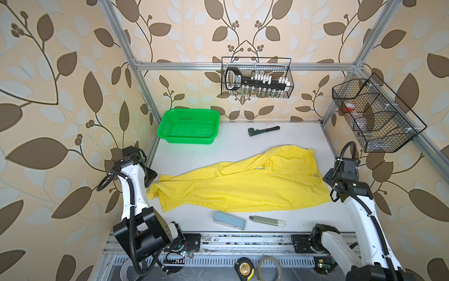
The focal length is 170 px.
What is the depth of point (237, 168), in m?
0.981
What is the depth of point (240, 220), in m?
0.782
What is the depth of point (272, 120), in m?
1.265
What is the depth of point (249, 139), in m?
1.144
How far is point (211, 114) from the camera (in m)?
1.168
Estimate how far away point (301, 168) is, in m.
1.012
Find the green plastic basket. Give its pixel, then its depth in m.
(180, 126), 1.205 m
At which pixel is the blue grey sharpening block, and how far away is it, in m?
(220, 217), 0.787 m
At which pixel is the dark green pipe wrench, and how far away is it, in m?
(251, 132), 1.156 m
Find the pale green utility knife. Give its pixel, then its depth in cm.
(269, 221), 81.1 cm
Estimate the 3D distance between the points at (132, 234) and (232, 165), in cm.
65.3
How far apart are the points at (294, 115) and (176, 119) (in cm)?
83.5
